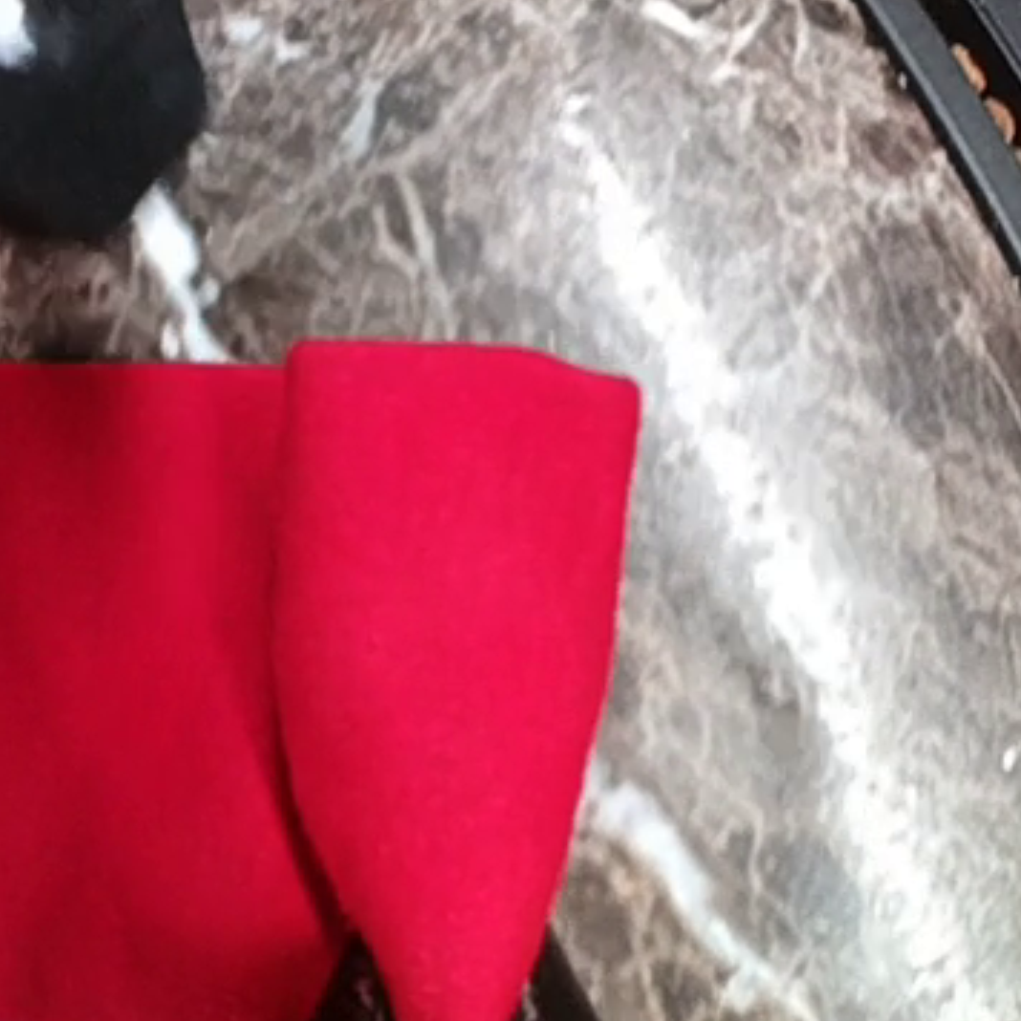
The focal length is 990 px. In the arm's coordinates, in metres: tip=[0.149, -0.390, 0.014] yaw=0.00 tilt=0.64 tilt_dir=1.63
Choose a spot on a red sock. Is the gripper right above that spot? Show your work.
Red sock: at (35, 698)
Where the gripper would land: (450, 950)
Error right in the image ≈ -0.045 m
Error up in the image ≈ 0.026 m
Image right, in the arm's axes = (cos(yaw), sin(yaw)) = (cos(0.00), sin(0.00)) = (1.000, 0.000)
Image up, in the arm's axes = (-sin(yaw), cos(yaw)) = (0.000, 1.000)
Move = error right · image right + error up · image up = -0.045 · (1.000, 0.000) + 0.026 · (0.000, 1.000) = (-0.045, 0.026) m
Target = tip + move = (0.149, -0.390) + (-0.045, 0.026) = (0.104, -0.364) m
Distance to move = √((-0.045)² + 0.026²) = 0.052 m
Lined up (within 0.02 m)? 0.052 ≥ 0.02, so no
